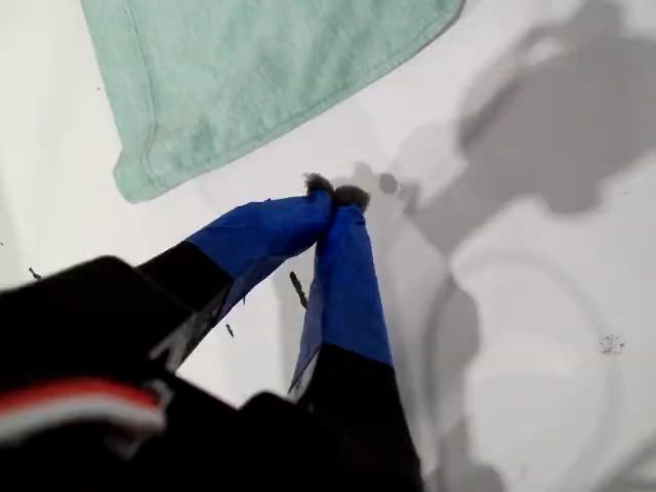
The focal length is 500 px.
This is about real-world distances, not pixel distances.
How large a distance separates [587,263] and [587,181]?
29 mm

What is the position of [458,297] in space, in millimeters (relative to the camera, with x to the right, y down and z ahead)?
(52, 20, 197)

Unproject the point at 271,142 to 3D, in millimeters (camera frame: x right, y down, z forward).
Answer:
(-25, -48, 232)

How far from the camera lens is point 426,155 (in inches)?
7.91

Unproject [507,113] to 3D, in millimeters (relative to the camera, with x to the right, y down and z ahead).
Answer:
(68, -50, 188)

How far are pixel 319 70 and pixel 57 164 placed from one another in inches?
6.85

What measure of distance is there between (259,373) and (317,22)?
16.1 cm

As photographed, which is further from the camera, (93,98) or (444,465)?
(93,98)

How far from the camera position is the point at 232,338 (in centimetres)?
24.5

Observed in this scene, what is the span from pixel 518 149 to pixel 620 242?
1.87 inches

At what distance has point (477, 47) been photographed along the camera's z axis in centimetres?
19.2

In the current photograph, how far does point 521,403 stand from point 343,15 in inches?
6.73

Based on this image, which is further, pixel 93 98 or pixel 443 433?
pixel 93 98

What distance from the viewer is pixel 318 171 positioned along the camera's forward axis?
22.2 cm

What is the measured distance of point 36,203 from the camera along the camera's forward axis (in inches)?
12.02

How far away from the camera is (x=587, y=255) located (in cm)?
17.8

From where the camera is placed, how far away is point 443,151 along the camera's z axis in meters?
0.198

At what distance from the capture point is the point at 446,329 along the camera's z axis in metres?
0.200

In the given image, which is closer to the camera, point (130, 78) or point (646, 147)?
point (646, 147)

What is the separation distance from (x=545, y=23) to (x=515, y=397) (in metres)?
0.137

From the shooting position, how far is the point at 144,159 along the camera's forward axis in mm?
261
